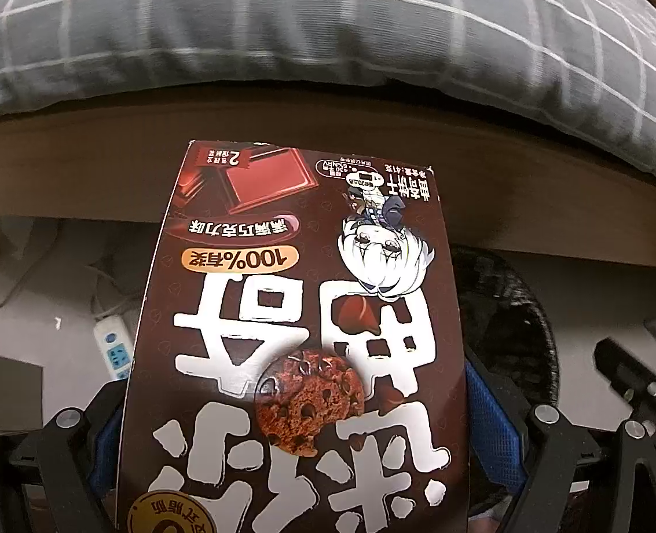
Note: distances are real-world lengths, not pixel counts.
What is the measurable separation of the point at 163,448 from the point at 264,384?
0.030 m

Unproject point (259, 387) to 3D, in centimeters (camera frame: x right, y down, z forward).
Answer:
(-1.6, 2.9, 8.2)

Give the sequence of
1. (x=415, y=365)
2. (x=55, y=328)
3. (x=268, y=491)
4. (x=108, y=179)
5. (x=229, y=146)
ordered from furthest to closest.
(x=55, y=328), (x=108, y=179), (x=229, y=146), (x=415, y=365), (x=268, y=491)

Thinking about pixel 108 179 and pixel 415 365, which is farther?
pixel 108 179

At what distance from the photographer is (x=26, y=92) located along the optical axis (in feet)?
0.396

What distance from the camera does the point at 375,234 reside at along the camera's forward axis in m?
0.110

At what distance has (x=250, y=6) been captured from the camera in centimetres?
11.0

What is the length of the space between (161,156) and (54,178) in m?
0.115

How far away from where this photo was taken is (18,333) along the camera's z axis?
47.7 centimetres

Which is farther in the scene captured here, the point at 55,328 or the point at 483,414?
the point at 55,328

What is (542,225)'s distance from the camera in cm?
24.2

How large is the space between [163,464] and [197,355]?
2.9 centimetres

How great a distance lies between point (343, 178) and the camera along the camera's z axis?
0.119m

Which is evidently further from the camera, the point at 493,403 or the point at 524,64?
the point at 524,64

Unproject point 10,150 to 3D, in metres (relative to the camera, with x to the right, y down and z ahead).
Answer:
(-0.235, -0.084, 0.175)

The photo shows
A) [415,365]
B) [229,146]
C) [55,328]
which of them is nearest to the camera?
[415,365]

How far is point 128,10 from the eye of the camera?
0.353 feet

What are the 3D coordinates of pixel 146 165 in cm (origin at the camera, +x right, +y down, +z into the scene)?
(-11.7, -6.5, 20.4)

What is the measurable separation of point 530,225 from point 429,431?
0.219m

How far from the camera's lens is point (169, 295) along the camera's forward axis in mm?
88

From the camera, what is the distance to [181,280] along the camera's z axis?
0.297 feet

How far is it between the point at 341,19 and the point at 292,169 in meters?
0.065

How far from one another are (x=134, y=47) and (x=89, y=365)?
0.553 meters
